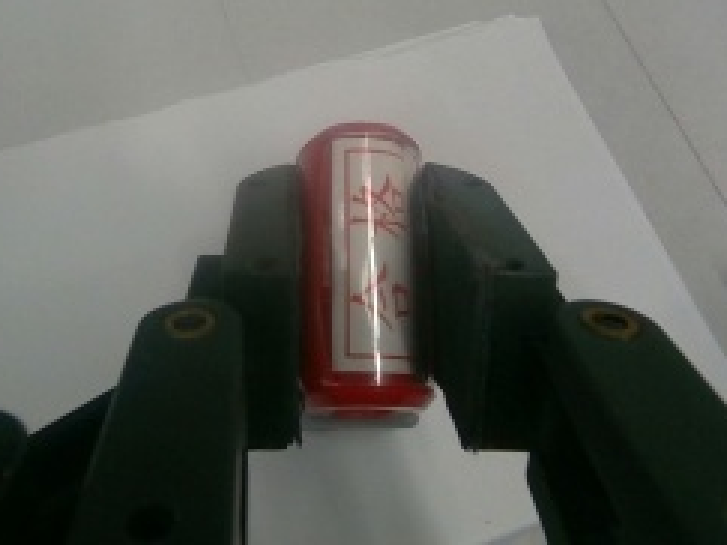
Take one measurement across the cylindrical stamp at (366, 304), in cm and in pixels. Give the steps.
True size ≈ 4.4 cm
Edges: (364, 123), (368, 420)
Apparent size = √((368 - 364)² + (420 - 123)²) = 297 px
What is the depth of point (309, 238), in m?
0.095
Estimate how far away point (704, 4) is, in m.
0.163
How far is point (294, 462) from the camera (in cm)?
12.3
